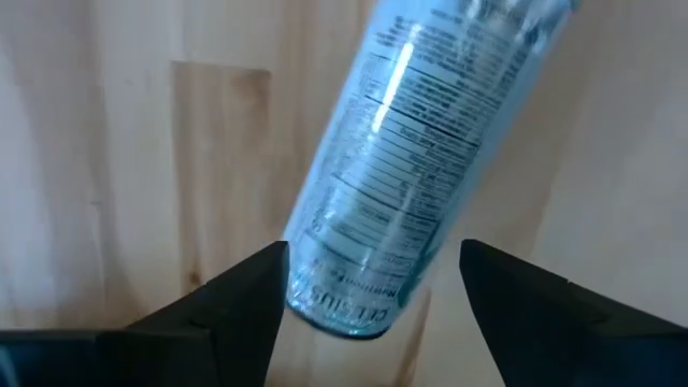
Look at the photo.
1. please estimate depth for the spot at (589, 255)
Measure in millimetres. Digits only.
167
2. please estimate depth for the spot at (575, 141)
Measure in millimetres. Digits only.
151
3. please estimate depth for the spot at (598, 274)
Measure in millimetres. Digits only.
170
4. please estimate depth for the spot at (425, 304)
Measure in millimetres. Digits only.
182
5. please estimate depth for the spot at (515, 307)
Measure in millimetres. Digits only.
78
6. please estimate depth for the spot at (587, 212)
Measure in millimetres. Digits only.
160
7. Guess how far the spot at (670, 149) is from the lens. Measure in millimetres. Digits only.
149
8. how far is it the spot at (425, 304) to the spot at (575, 141)
Measure in millimetres. Digits only.
105
